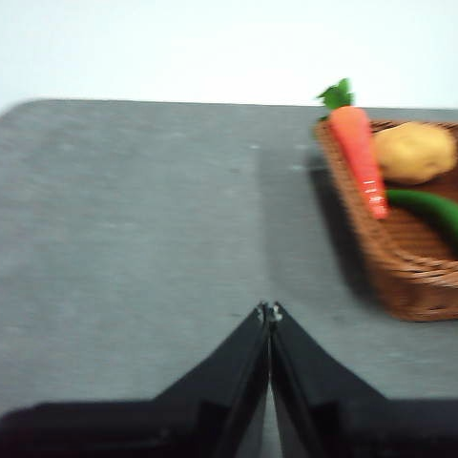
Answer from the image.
> If the robot turns its camera a little to the left, does the basket at [422, 283] move toward the middle of the view?
(A) yes
(B) no
(B) no
> Would you need to add to the basket at [422, 283]'s x-coordinate to reach the centre's x?
(A) yes
(B) no
(B) no
> If the potato at [413, 152] were moved to the opposite side of the gripper, would it then be to the right of the gripper from the camera's view?
(A) yes
(B) no
(B) no
